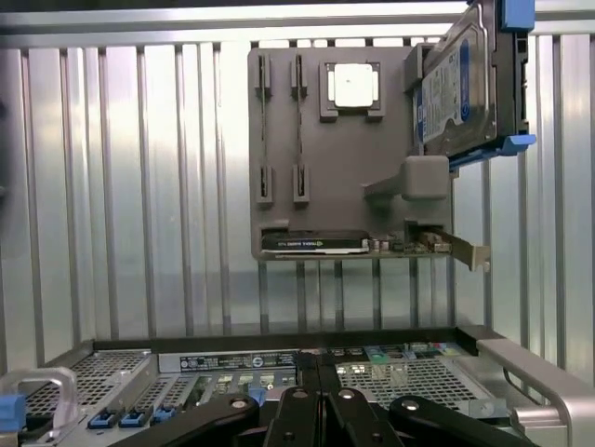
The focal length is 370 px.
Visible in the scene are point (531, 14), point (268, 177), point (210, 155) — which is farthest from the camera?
point (210, 155)

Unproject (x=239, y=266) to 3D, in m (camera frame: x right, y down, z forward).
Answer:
(-0.060, 0.041, 0.386)

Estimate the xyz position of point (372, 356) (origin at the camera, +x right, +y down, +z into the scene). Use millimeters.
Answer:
(73, 124, 354)

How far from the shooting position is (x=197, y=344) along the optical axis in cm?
37.2

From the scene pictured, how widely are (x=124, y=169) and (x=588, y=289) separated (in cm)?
51.3

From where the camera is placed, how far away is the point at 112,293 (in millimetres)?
384

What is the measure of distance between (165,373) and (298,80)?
12.76 inches

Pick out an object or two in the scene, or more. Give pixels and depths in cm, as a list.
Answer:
- grey parts holder [354,178]: 37.7 cm
- CPU [354,85]: 36.5 cm

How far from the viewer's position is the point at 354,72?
36.7cm

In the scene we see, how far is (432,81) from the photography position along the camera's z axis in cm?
32.1

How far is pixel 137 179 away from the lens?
0.384 meters

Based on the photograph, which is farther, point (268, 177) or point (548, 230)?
point (548, 230)

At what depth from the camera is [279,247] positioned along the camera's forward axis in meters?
0.309

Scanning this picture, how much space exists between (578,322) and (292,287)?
0.313 m

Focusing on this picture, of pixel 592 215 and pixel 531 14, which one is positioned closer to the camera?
pixel 531 14

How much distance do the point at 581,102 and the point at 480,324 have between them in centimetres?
26.3

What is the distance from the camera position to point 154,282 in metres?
0.385

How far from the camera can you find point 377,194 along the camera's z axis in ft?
1.078
